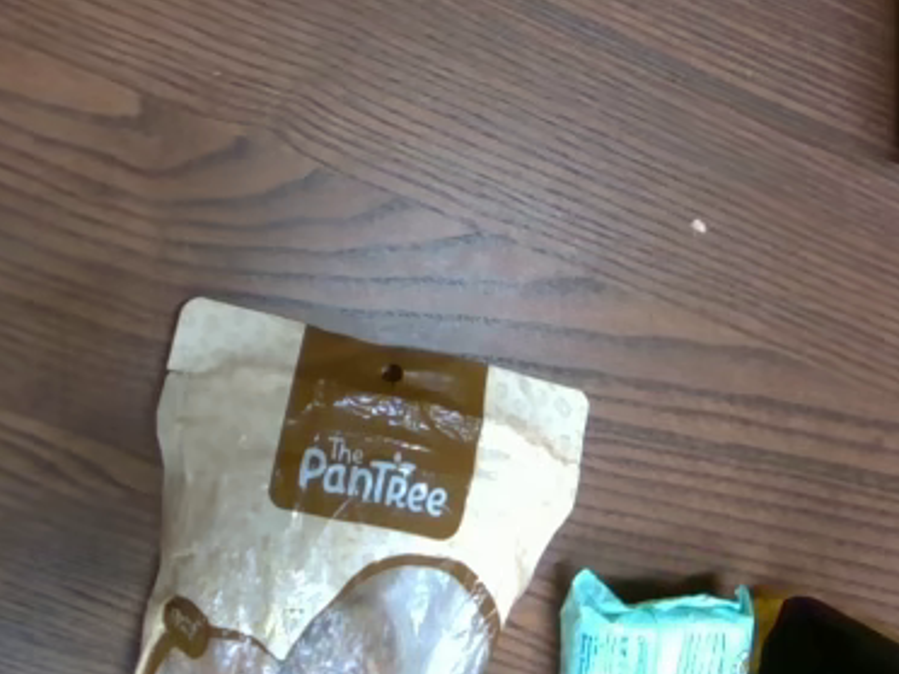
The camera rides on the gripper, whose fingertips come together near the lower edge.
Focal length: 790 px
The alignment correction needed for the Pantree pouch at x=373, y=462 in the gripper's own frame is 1 centimetre to the right and 8 centimetres down.
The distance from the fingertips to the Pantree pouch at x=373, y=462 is 17 centimetres.
